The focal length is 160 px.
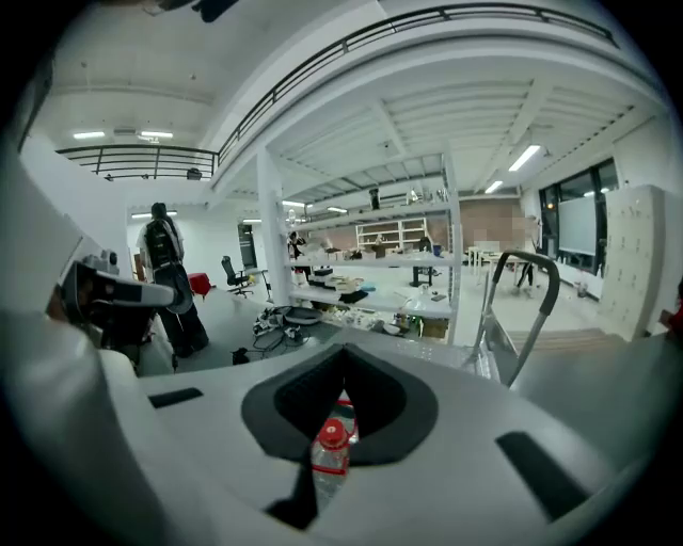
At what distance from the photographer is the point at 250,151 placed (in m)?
1.931

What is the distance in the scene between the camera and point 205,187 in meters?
3.000

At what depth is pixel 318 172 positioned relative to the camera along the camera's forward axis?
3.309 metres

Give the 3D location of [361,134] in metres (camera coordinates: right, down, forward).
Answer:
(0.277, -2.087, 2.097)

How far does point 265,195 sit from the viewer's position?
1868 mm

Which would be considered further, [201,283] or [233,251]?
[233,251]

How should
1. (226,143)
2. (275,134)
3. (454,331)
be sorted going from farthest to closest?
(226,143), (275,134), (454,331)

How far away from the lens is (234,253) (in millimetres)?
4745

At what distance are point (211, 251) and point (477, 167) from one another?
24.811 ft

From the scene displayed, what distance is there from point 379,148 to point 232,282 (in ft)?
15.430

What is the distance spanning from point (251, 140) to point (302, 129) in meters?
0.978

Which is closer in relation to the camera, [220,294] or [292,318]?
[292,318]

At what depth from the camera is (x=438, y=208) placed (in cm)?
102.4

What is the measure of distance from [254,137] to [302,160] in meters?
1.112

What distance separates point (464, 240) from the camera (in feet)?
15.460

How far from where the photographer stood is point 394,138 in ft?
6.295

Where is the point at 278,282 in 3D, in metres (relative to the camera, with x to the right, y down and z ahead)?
(-0.866, 0.189, 2.035)

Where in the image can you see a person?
(162, 268)
